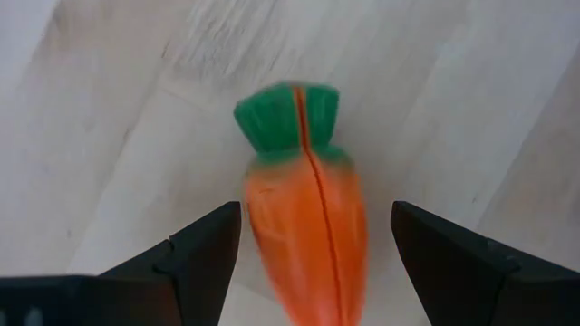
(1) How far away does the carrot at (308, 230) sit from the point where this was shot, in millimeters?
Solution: The carrot at (308, 230) sits about 90 millimeters away.
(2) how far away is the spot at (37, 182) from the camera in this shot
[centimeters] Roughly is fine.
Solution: Maybe 12 centimeters.
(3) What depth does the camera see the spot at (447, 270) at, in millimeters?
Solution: Looks like 76 millimeters.
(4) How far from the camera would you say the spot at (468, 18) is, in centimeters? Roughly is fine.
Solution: Estimated at 11 centimeters.
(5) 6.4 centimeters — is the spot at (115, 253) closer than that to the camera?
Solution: Nope.
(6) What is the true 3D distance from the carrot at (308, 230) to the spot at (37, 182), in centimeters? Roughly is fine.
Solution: It's about 11 centimeters.
